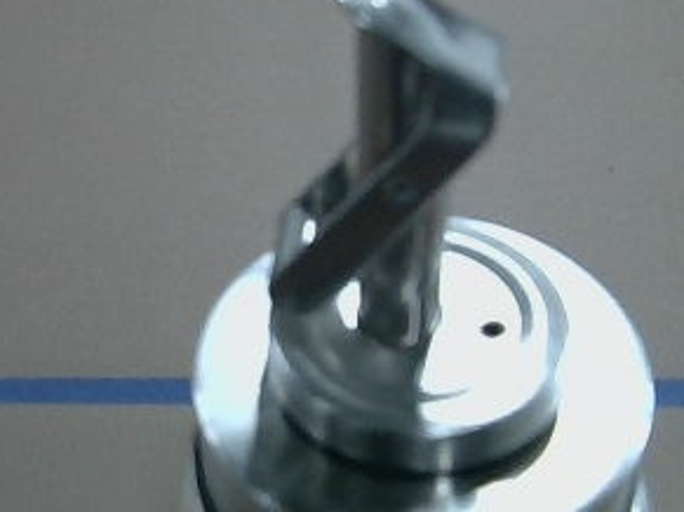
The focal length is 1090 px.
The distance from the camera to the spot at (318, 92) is 43.7cm.
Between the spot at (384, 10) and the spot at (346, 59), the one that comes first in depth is the spot at (384, 10).
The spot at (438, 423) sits 11.0cm from the camera.
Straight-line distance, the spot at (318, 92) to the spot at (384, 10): 34.5cm.
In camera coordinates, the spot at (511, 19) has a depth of 47.1cm.
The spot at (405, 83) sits 9.7cm from the camera.
